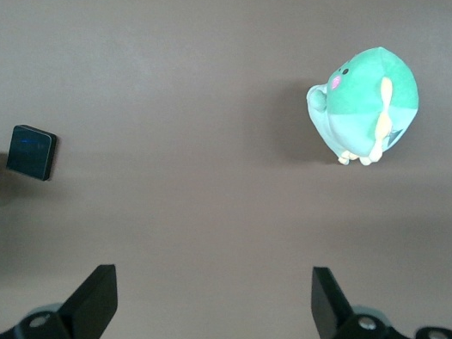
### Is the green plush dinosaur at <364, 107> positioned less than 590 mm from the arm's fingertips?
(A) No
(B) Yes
B

